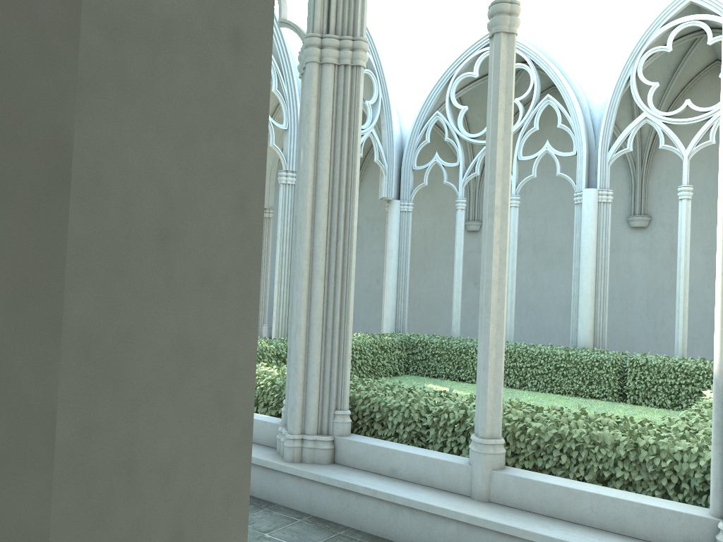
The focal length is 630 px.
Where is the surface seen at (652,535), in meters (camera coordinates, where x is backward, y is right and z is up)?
(-3.90, 1.81, -1.65)

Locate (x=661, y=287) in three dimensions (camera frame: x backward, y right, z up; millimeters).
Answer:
(-15562, 7467, -412)

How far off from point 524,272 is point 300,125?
13.0m

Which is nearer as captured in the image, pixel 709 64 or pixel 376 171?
pixel 709 64

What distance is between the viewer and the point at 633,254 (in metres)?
16.0

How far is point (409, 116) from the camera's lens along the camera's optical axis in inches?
623

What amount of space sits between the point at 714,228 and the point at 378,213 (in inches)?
385

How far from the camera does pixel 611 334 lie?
53.2ft

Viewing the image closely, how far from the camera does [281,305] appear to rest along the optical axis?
11.8m

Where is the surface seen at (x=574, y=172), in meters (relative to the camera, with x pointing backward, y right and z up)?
(-16.99, 5.78, 2.67)

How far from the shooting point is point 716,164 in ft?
49.3

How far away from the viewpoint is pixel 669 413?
1017 centimetres

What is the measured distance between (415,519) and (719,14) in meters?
11.3

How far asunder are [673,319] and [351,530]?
13117 mm

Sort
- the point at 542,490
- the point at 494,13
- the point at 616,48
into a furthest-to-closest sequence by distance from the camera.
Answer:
the point at 616,48 > the point at 494,13 > the point at 542,490

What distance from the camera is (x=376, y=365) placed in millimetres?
12890

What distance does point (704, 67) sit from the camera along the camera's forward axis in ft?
49.8

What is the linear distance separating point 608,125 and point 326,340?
937cm

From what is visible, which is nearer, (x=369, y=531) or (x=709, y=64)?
(x=369, y=531)

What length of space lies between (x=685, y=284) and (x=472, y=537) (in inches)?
357

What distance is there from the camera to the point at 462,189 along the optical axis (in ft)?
46.9

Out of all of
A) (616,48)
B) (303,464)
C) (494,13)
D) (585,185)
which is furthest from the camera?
(616,48)

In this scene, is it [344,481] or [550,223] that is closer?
[344,481]
